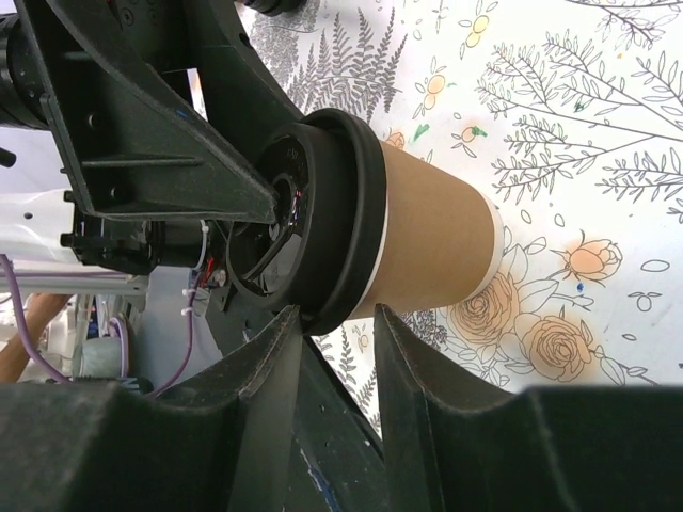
Q: What's the camera depth reading for the spot at pixel <43, 489>?
1. 2.9 centimeters
2. 4.7 centimeters
A: 1
Q: What's the camera depth reading for the spot at pixel <274, 396>?
1. 4.3 centimeters
2. 15.0 centimeters
3. 8.0 centimeters
A: 3
Q: What's the camera depth reading for the spot at pixel <498, 290>?
1. 33.9 centimeters
2. 6.8 centimeters
3. 19.8 centimeters
4. 11.6 centimeters
A: 3
Q: What's the camera depth reading for the spot at pixel <99, 75>?
1. 34.2 centimeters
2. 75.2 centimeters
3. 15.6 centimeters
A: 3
Q: What's the camera depth reading for the spot at pixel <212, 392>?
1. 7.4 centimeters
2. 3.4 centimeters
A: 1
Q: What's the camera depth reading for the spot at pixel <632, 152>?
1. 32.7 centimeters
2. 7.6 centimeters
3. 15.7 centimeters
4. 3.7 centimeters
A: 3
Q: Compute the depth of the spot at pixel <409, 18> in camera coordinates.
1. 26.3 centimeters
2. 41.3 centimeters
A: 1
Q: Find the distance between the spot at pixel <99, 75> and the spot at pixel <498, 290>.
1. 19.0 centimeters
2. 29.4 centimeters
A: 1
